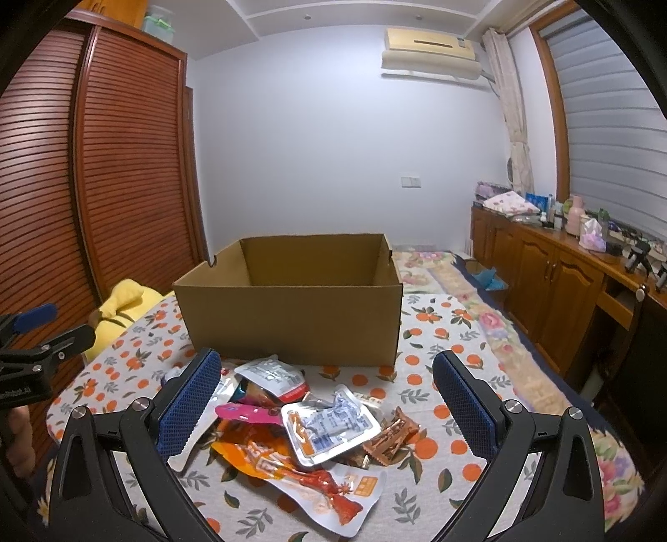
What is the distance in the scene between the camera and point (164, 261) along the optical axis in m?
1.058

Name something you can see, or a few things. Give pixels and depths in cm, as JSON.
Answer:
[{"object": "square silver sachet", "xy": [329, 429], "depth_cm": 20.3}, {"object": "open brown corrugated cardboard box", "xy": [292, 316], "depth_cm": 30.2}]

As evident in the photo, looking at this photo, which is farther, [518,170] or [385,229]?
[385,229]

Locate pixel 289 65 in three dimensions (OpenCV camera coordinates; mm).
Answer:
(-328, -1841, 1664)

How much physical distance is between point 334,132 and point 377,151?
0.396 metres

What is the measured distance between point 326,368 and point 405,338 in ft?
0.438

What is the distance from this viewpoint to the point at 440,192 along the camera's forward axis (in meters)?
2.009

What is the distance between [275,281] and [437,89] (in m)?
2.238

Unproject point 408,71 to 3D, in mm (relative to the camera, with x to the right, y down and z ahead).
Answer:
(699, -1759, 1592)

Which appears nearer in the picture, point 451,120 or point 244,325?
point 244,325

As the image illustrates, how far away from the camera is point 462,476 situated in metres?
0.159

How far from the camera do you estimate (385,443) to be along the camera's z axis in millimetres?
199

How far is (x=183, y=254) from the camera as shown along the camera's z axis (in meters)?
1.220

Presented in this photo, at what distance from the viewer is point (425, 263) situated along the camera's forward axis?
4.544 feet

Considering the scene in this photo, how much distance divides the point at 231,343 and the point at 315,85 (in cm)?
221.0

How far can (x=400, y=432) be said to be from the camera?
204mm

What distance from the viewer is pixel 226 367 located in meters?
0.320

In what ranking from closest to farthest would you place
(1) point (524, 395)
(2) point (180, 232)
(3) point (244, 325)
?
(3) point (244, 325) → (1) point (524, 395) → (2) point (180, 232)
